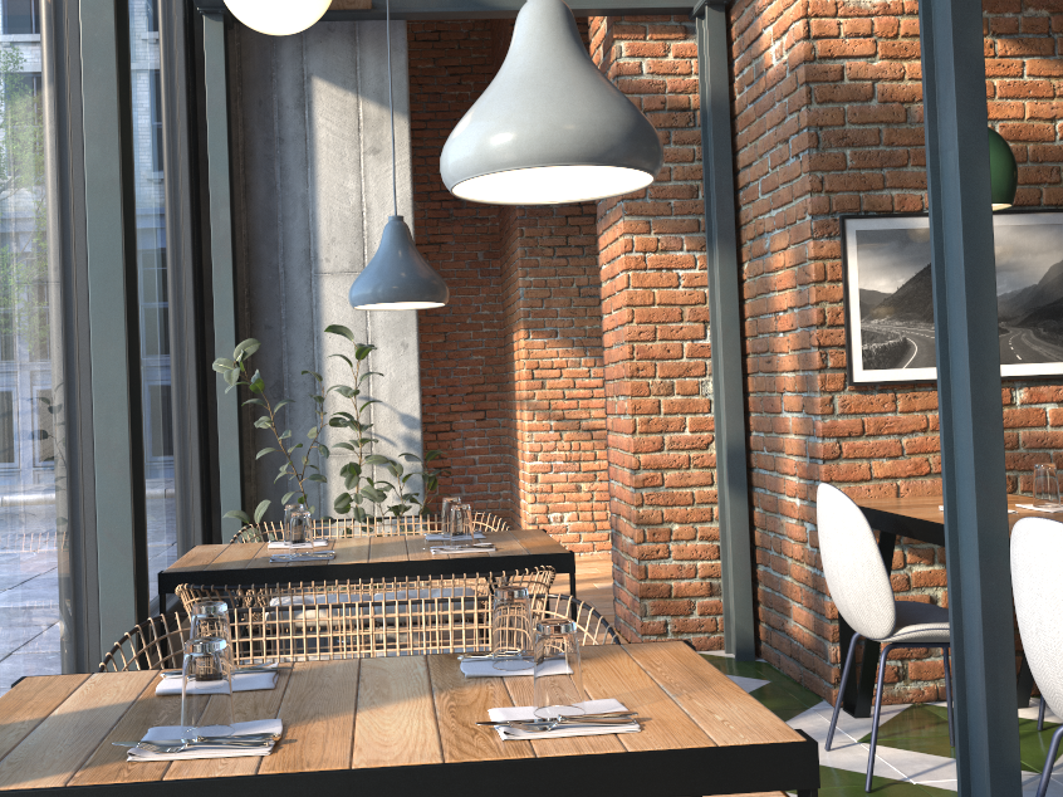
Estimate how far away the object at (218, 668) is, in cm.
165.1
